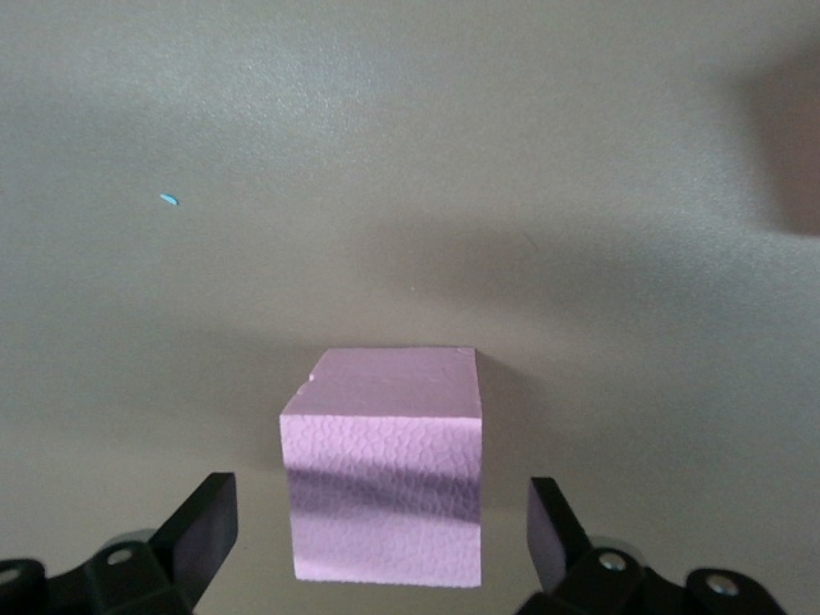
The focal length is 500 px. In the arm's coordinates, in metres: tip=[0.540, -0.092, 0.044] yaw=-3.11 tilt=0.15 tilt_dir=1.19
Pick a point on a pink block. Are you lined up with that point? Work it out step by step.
Pink block: at (382, 423)
Where the gripper would land: (382, 500)
Error right in the picture ~ 0.002 m
Error up in the picture ~ 0.034 m
Picture right, in the arm's axes = (cos(yaw), sin(yaw)) = (cos(-3.11), sin(-3.11)) = (-1.000, -0.032)
Picture up, in the arm's axes = (-sin(yaw), cos(yaw)) = (0.032, -1.000)
Move = error right * picture right + error up * picture up = 0.002 * (-1.000, -0.032) + 0.034 * (0.032, -1.000) = (-0.001, -0.034) m
Goal = tip + move = (0.540, -0.092) + (-0.001, -0.034) = (0.539, -0.126) m
Length of the move = sqrt((-0.001)**2 + (-0.034)**2) = 0.034 m
Lined up (within 0.02 m)? 0.034 >= 0.02, so no
